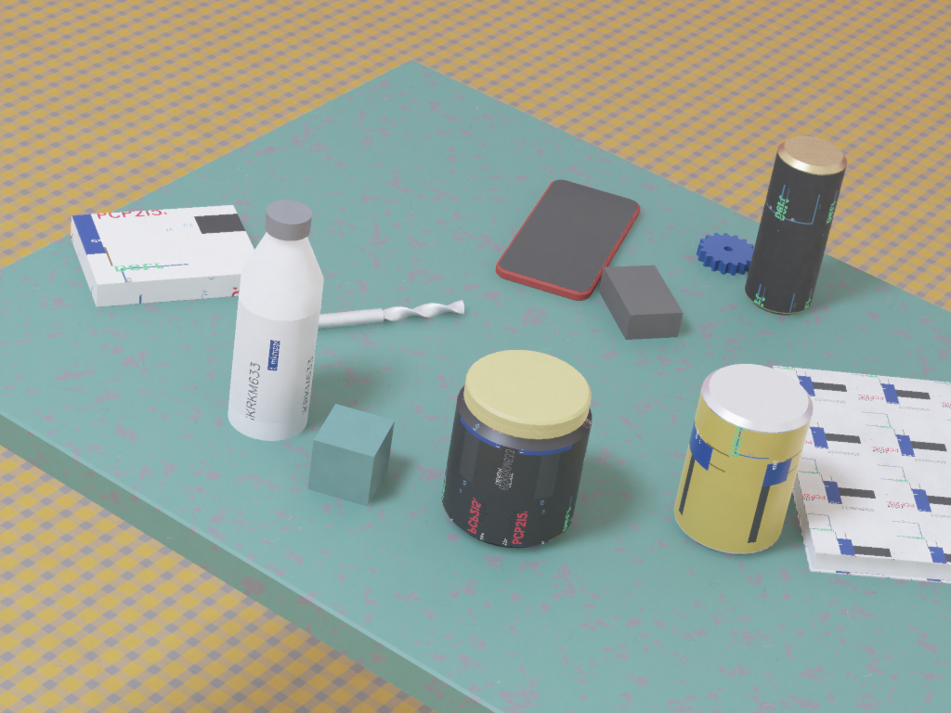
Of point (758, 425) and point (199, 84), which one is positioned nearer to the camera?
point (758, 425)

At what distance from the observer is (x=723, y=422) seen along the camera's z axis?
1.542 metres

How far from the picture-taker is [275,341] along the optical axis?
1585 mm

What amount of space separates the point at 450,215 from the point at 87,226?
297 mm

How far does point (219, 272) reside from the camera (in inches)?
69.15

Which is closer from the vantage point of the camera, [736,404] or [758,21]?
[736,404]

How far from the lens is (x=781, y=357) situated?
1802 millimetres

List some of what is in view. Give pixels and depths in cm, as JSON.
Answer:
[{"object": "block", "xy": [640, 302], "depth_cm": 179.7}, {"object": "phone", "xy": [568, 239], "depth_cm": 188.5}]

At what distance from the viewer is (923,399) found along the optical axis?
5.746 feet

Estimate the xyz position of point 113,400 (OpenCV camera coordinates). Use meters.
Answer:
(-0.249, 0.030, 1.646)

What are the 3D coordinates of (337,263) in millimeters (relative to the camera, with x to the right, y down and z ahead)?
(-105, -71, 1827)

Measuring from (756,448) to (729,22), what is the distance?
7.317ft

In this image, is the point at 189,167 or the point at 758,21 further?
the point at 758,21

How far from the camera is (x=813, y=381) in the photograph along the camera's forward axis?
68.97 inches

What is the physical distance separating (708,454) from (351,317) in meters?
0.322

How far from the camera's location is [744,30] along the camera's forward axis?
3673 mm

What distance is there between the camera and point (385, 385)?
5.589ft

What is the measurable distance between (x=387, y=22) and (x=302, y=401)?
1976 mm
